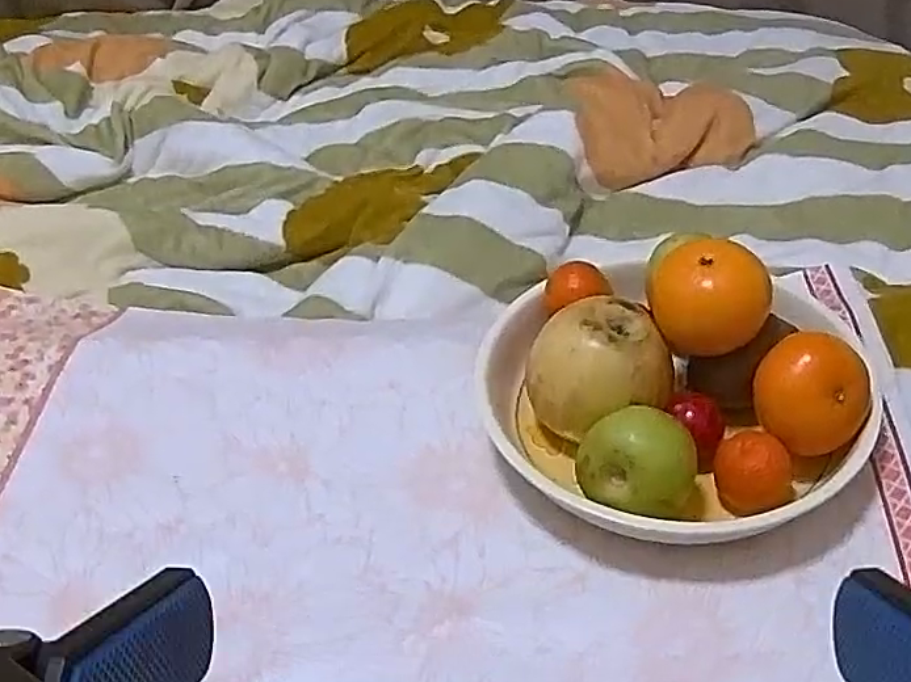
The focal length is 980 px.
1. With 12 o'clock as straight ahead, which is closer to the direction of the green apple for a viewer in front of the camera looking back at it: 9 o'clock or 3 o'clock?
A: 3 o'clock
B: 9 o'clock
B
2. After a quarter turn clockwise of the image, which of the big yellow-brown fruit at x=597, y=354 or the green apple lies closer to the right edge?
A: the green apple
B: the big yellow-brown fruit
B
